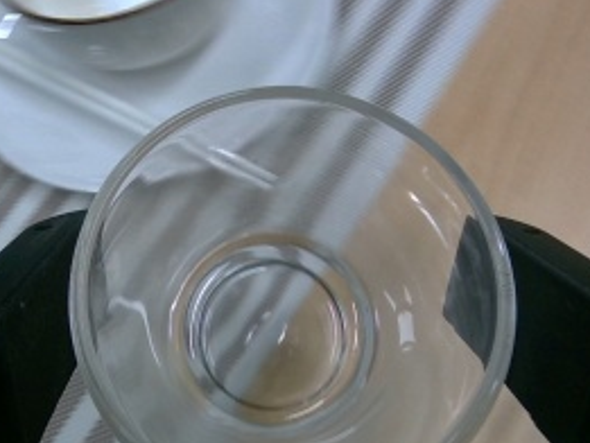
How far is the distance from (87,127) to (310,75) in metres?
0.114

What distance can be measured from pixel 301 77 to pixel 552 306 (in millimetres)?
175

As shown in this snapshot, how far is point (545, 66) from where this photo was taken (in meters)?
0.246

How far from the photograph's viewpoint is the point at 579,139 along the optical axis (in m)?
0.234

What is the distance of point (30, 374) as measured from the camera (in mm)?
69

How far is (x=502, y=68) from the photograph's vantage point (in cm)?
24.7

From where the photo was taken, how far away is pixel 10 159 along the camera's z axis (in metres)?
0.228

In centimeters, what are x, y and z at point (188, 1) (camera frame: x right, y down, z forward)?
(-4.3, -8.9, 19.3)

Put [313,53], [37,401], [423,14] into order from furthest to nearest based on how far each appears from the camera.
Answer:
[423,14], [313,53], [37,401]

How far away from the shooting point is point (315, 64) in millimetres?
234

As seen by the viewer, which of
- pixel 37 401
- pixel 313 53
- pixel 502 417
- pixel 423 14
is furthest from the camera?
pixel 423 14

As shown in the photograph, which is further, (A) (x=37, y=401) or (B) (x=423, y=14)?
(B) (x=423, y=14)

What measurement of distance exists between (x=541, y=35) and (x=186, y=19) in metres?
0.171

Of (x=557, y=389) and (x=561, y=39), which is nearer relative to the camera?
(x=557, y=389)

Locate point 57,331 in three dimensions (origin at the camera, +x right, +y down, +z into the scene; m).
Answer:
(-0.040, 0.019, 0.078)

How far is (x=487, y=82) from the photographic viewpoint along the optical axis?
0.245m

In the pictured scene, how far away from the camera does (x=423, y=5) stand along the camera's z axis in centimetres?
26.2

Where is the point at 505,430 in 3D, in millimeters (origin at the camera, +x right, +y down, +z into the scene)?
(78, 79, 195)

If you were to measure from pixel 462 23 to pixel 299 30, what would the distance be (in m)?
0.081

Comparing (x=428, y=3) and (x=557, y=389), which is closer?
(x=557, y=389)

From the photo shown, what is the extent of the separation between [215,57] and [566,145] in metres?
0.170

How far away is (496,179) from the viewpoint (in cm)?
22.9

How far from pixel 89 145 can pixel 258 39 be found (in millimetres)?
103
